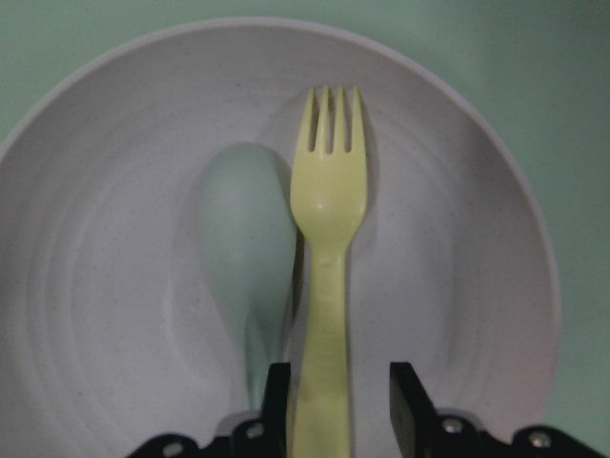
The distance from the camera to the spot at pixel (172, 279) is 16.7 cm.
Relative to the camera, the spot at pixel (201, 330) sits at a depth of 17.0 cm.
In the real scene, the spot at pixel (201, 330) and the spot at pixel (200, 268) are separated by 2.4 cm, point to point.
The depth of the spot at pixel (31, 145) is 14.0 cm.
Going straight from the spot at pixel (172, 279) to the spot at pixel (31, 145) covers 6.4 cm.
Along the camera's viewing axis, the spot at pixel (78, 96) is 13.8 cm out.
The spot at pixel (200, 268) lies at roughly 16.7 cm from the camera.
